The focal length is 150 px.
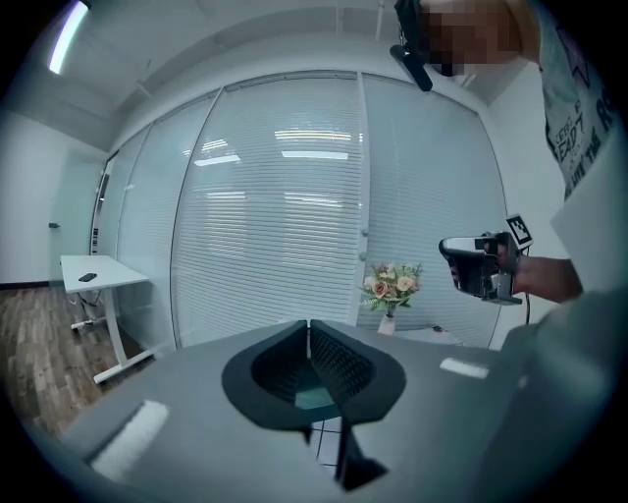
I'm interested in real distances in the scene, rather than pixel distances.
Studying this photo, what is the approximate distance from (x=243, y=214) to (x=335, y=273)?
0.529m

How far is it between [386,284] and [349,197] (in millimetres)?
426

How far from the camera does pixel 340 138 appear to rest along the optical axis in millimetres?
662

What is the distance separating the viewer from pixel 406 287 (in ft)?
1.111

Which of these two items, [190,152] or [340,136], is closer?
[340,136]

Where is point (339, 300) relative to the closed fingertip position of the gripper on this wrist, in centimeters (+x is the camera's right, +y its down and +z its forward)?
(12.0, 18.0, 52.9)

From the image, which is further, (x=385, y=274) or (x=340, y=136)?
(x=340, y=136)

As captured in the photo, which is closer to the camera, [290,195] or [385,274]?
[385,274]

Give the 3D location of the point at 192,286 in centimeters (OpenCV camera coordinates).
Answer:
(-69.3, 22.3, 72.1)

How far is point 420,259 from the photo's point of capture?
60.6 cm

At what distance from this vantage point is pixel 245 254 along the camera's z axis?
2.261 feet

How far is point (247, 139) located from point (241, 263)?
716mm

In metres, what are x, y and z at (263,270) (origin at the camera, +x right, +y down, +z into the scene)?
(-0.224, 0.105, 0.678)

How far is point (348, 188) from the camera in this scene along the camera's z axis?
0.647 meters

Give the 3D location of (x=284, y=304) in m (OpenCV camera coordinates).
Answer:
(-0.125, 0.262, 0.664)

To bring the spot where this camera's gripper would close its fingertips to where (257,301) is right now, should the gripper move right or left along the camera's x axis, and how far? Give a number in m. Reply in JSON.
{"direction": "left", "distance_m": 0.267}

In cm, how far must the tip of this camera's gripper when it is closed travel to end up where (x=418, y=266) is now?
44.6

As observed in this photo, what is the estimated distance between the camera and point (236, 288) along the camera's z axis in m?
0.690

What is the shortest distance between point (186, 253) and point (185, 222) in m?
0.192

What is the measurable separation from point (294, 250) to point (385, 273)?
398 millimetres

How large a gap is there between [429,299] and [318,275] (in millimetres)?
568

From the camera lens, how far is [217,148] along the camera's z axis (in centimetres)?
73.4

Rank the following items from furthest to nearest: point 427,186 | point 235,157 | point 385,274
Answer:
point 235,157 → point 427,186 → point 385,274

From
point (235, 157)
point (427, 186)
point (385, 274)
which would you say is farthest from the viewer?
point (235, 157)

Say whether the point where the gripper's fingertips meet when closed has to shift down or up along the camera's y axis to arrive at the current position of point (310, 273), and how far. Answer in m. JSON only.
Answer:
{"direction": "down", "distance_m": 0.059}

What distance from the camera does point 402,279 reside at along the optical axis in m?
0.351

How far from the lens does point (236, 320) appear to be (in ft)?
2.260
